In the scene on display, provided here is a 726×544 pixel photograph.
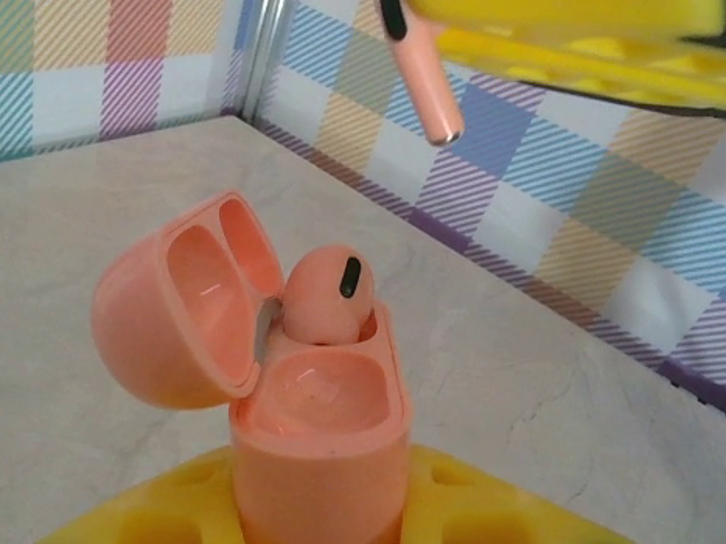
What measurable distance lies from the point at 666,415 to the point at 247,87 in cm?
66.4

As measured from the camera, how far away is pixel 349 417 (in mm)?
71

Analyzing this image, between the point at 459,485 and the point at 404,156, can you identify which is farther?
the point at 404,156

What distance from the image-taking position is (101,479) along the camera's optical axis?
1.157 ft

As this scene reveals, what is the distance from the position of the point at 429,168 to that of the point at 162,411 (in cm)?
50.6

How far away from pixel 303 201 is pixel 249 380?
2.126ft

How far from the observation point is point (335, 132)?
33.63 inches

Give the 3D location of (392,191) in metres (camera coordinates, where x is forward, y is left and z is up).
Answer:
(0.838, -0.039, 0.110)

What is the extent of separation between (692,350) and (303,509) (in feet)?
2.458

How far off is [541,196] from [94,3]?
0.539m

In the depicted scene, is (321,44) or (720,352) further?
(321,44)

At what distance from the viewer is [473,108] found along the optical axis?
0.745 m

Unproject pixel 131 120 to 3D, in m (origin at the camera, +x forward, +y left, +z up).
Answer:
(0.724, 0.284, 0.186)

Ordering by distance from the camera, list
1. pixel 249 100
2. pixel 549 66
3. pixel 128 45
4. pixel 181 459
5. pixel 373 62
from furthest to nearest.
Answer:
pixel 249 100, pixel 373 62, pixel 128 45, pixel 181 459, pixel 549 66

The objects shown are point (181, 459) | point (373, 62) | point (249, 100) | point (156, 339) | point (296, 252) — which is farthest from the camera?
point (249, 100)

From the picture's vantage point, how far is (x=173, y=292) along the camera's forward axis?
0.061 m

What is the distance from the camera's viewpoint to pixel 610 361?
0.648 metres

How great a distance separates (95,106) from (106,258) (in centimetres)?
25.0

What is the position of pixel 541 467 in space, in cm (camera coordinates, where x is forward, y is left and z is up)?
(48.9, -13.8, -15.2)

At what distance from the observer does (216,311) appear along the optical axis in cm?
7.9

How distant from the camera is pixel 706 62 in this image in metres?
0.082

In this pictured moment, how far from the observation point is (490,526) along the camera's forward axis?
0.070m
